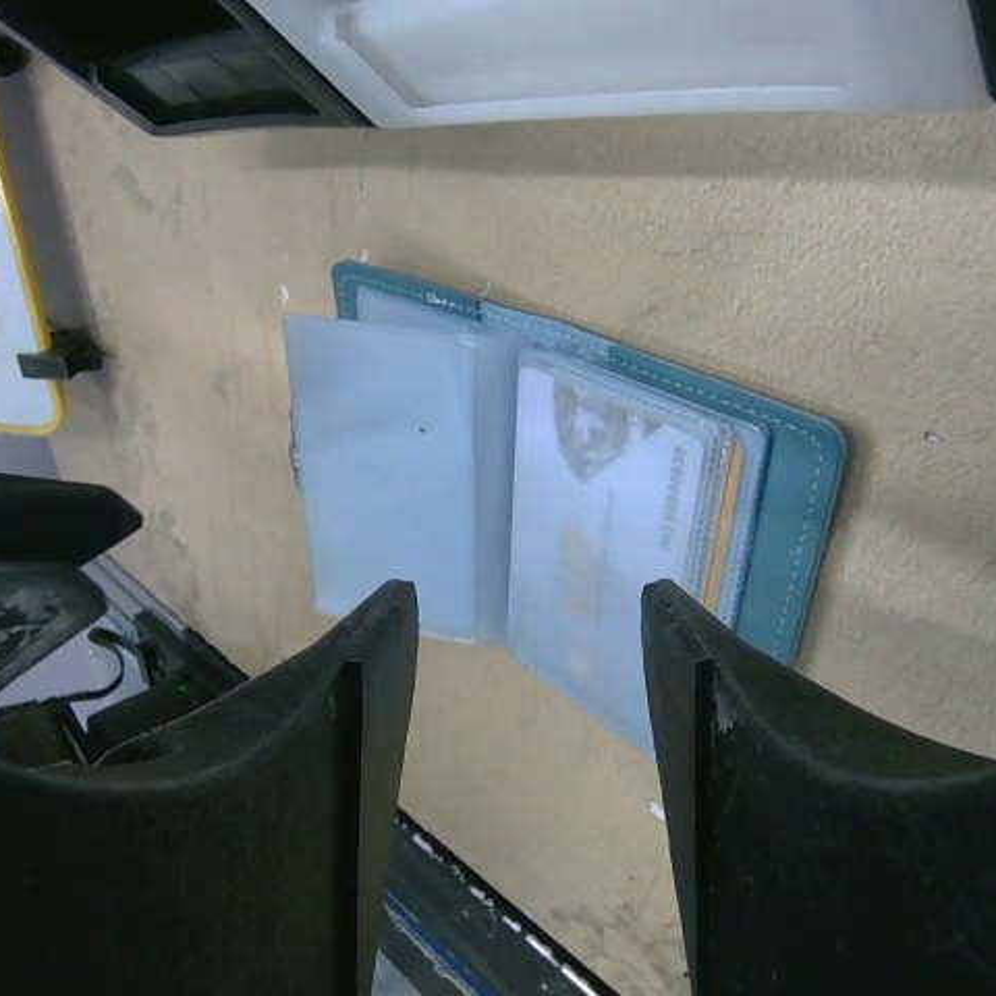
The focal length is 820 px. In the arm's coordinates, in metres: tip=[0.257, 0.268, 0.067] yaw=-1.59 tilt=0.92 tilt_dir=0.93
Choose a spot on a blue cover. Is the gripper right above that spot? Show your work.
Blue cover: at (808, 447)
Spot straight below the gripper: (672, 527)
Gap right in the image ~ 0.026 m
Gap up in the image ~ 0.023 m
Image right, in the arm's axes = (cos(yaw), sin(yaw)) = (cos(-1.59), sin(-1.59)) = (-0.019, -1.000)
Image up, in the arm's axes = (-sin(yaw), cos(yaw)) = (1.000, -0.019)
Move = gap right * image right + gap up * image up = 0.026 * (-0.019, -1.000) + 0.023 * (1.000, -0.019) = (0.023, -0.026) m
New position = tip + move = (0.257, 0.268) + (0.023, -0.026) = (0.280, 0.242) m
Length of the move = sqrt(0.023**2 + (-0.026)**2) = 0.035 m
Lined up (within 0.02 m)? 0.035 >= 0.02, so no
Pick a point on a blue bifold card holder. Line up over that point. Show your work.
Blue bifold card holder: at (501, 457)
Spot straight below the gripper: (672, 527)
Gap right in the image ~ -0.056 m
Gap up in the image ~ 0.001 m
Image right, in the arm's axes = (cos(yaw), sin(yaw)) = (cos(-1.59), sin(-1.59)) = (-0.019, -1.000)
Image up, in the arm's axes = (-sin(yaw), cos(yaw)) = (1.000, -0.019)
Move = gap right * image right + gap up * image up = -0.056 * (-0.019, -1.000) + 0.001 * (1.000, -0.019) = (0.002, 0.056) m
New position = tip + move = (0.257, 0.268) + (0.002, 0.056) = (0.259, 0.324) m
Length of the move = sqrt(0.002**2 + 0.056**2) = 0.056 m
Already lined up (within 0.02 m)? 0.056 >= 0.02, so no
